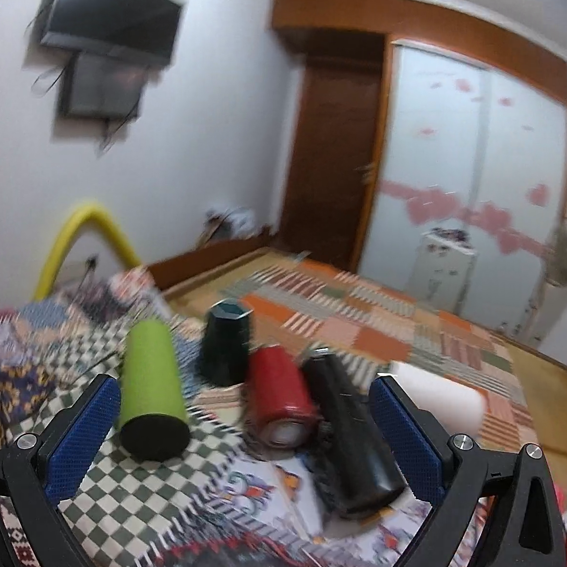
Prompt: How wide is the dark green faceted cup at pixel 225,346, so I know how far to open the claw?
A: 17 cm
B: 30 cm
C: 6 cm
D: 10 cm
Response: C

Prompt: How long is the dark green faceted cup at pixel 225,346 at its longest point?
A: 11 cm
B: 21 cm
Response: A

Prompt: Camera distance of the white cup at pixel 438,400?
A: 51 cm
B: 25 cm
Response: B

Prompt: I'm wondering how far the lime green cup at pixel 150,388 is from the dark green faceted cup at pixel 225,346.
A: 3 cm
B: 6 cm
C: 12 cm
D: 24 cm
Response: C

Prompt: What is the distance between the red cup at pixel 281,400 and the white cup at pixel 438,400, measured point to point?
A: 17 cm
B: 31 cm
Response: A

